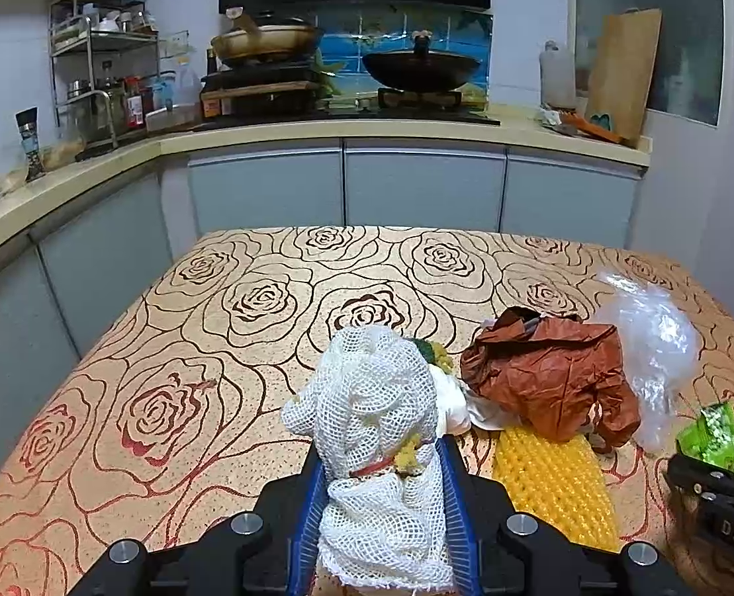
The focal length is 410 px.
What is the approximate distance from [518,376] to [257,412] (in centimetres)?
15.3

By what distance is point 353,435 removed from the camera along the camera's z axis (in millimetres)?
95

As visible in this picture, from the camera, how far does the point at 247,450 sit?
210 millimetres

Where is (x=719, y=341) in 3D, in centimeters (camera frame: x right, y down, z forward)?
(35.1, 3.0, 29.2)

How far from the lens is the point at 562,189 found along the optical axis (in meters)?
0.879

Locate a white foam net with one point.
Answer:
(380,439)

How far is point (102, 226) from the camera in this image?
645 mm

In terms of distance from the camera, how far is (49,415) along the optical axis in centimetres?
22.6

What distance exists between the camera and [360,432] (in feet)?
0.314

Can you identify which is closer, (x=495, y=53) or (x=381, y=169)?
(x=381, y=169)

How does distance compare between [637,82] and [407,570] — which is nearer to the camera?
[407,570]

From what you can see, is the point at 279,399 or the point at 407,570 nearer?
the point at 407,570

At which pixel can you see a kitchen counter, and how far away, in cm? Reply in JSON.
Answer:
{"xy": [49, 188], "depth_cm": 48.8}

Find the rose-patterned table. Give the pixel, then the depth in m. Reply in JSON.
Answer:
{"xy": [116, 373], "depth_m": 0.269}

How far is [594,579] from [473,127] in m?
0.902

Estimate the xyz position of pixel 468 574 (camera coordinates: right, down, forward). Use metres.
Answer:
(0.019, 0.050, 0.060)

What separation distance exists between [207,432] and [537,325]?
7.72 inches

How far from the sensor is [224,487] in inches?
7.36

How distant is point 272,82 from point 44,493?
3.173ft

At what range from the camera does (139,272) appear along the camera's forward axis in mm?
794
